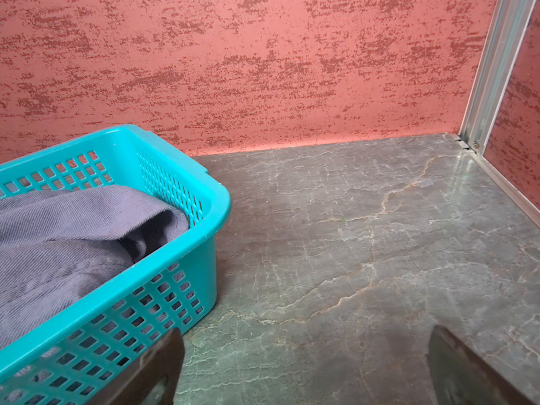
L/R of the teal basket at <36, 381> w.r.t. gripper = left
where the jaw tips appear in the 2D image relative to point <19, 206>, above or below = below
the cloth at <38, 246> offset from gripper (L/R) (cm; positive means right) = -18
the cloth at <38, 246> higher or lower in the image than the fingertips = higher
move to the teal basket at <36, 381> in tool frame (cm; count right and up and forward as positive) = [-14, -5, 2]
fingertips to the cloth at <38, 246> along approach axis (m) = 0.08
